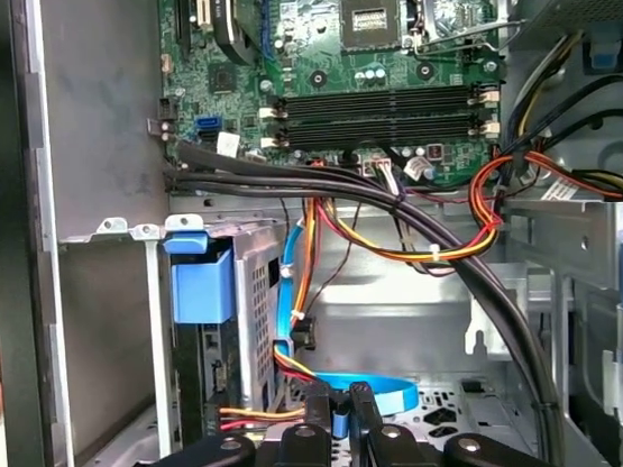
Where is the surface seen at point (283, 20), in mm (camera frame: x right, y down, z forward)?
(-20, -154, 318)

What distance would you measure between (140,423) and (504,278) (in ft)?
0.758

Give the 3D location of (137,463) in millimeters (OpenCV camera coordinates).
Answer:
(-87, 114, 222)

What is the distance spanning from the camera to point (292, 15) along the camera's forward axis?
317 mm

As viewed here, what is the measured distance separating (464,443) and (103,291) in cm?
22.4

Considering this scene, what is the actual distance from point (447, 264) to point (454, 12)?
0.180m

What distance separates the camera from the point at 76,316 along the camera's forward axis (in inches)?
9.33

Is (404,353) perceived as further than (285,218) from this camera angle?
Yes

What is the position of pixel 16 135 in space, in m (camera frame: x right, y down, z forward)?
(-0.123, -0.041, 0.183)

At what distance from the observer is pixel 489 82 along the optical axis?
0.969 ft

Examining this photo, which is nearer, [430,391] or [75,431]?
[75,431]

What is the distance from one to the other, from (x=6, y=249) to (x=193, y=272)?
0.080 m

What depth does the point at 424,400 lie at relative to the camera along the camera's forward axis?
31.4 centimetres

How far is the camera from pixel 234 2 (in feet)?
0.830

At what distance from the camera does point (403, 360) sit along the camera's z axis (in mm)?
340

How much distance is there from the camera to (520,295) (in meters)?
0.266

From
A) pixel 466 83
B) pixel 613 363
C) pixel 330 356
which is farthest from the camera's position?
pixel 330 356

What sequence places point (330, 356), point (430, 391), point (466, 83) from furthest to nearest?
point (330, 356), point (430, 391), point (466, 83)

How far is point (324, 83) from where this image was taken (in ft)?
1.035

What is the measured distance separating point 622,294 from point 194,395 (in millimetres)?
178

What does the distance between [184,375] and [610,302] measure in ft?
0.586

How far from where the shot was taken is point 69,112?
23.9cm

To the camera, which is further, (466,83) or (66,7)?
(466,83)
